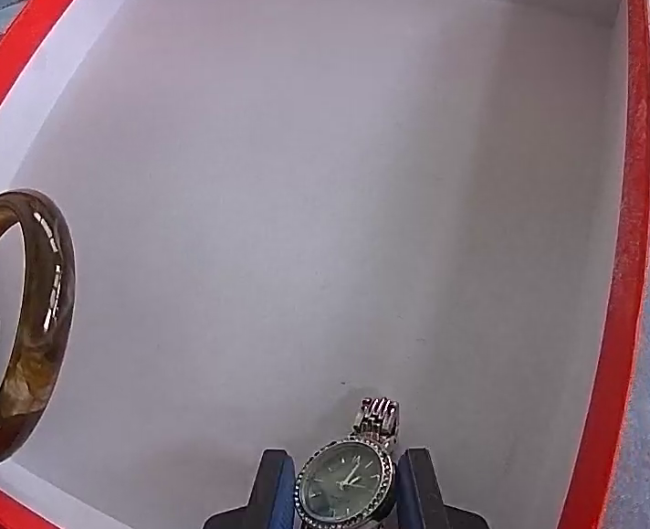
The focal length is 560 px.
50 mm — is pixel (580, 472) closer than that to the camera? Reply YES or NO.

NO

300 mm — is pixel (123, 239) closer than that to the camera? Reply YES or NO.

YES

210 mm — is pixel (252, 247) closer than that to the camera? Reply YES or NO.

YES

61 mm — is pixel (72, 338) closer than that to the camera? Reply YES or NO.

NO

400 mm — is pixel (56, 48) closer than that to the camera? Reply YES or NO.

YES

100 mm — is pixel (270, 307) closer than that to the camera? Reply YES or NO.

NO

